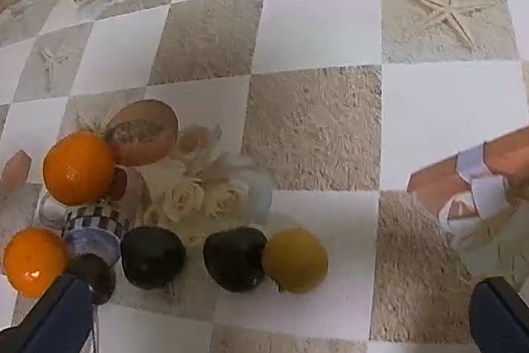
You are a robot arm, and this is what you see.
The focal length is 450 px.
Can I get the width of the yellow-brown round fruit seen at (293, 254)? Use millimetres.
22 millimetres
In terms of depth, which comes first from the camera: the yellow-brown round fruit seen at (293, 254) or the small orange seen at (35, 257)?
the yellow-brown round fruit
